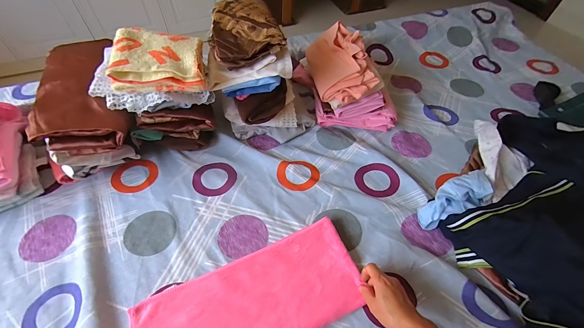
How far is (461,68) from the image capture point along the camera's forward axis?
869 millimetres

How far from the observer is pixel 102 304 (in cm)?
44.5

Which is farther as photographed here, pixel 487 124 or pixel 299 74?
pixel 299 74

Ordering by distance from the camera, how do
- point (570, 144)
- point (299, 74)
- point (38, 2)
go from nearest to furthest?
point (570, 144)
point (299, 74)
point (38, 2)

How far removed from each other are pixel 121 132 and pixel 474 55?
1041mm

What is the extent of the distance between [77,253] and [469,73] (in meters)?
1.106

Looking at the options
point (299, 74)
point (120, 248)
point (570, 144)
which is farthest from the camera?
point (299, 74)

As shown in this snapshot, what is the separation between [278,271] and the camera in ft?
1.591

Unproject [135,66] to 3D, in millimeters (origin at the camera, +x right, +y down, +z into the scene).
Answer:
(-271, -169, 470)

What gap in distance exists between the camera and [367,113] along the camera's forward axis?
70.4 centimetres

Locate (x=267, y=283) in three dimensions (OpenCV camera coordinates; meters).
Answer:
(-0.043, 0.207, 0.471)

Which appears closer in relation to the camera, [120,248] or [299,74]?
[120,248]

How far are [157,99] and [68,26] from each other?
1.224m

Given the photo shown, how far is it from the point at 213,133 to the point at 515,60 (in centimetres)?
98.4

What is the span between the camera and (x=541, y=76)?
0.830m

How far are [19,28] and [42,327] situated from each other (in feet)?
4.665

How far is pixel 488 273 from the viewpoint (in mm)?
490

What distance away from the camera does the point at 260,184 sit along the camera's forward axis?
0.606 metres

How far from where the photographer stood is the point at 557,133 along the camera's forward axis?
23.91 inches

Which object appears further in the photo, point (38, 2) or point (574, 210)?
point (38, 2)

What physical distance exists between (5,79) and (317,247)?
1.704 metres

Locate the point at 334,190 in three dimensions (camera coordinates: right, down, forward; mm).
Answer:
(92, 57, 597)

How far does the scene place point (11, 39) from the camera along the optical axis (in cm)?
122.5
